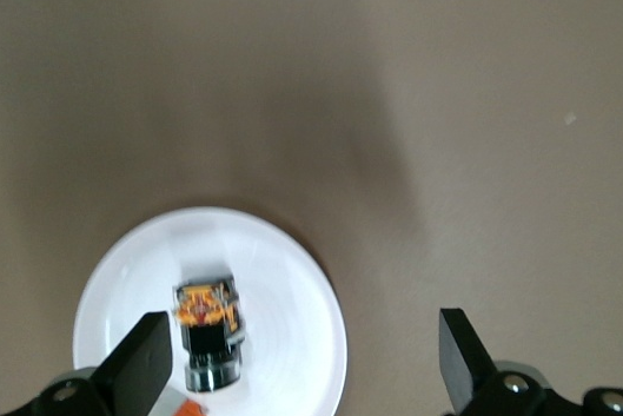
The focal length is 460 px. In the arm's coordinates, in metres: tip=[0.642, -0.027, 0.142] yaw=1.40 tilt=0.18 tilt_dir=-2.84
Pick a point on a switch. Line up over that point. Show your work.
Switch: pixel (180, 415)
Where the gripper would land: (335, 249)
Gap right in the image ≈ -0.104 m
Gap up in the image ≈ -0.109 m
Image right, in the arm's axes = (cos(yaw), sin(yaw)) = (cos(1.40), sin(1.40)) = (0.170, 0.985)
Image up, in the arm's axes = (-sin(yaw), cos(yaw)) = (-0.985, 0.170)
Move = gap right * image right + gap up * image up = -0.104 * (0.170, 0.985) + (-0.109) * (-0.985, 0.170) = (0.090, -0.121) m
Goal = tip + move = (0.642, -0.027) + (0.090, -0.121) = (0.732, -0.148) m
Distance to move = sqrt(0.090^2 + (-0.121)^2) = 0.151 m
Lined up before moving (within 0.02 m)? 0.151 >= 0.02, so no
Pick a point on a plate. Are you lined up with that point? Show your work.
Plate: pixel (291, 304)
Where the gripper would land: (335, 249)
Gap right in the image ≈ -0.031 m
Gap up in the image ≈ -0.038 m
Image right, in the arm's axes = (cos(yaw), sin(yaw)) = (cos(1.40), sin(1.40)) = (0.170, 0.985)
Image up, in the arm's axes = (-sin(yaw), cos(yaw)) = (-0.985, 0.170)
Move = gap right * image right + gap up * image up = -0.031 * (0.170, 0.985) + (-0.038) * (-0.985, 0.170) = (0.032, -0.037) m
Goal = tip + move = (0.642, -0.027) + (0.032, -0.037) = (0.674, -0.064) m
Distance to move = sqrt(0.032^2 + (-0.037)^2) = 0.049 m
Lined up (within 0.02 m)? 0.049 >= 0.02, so no
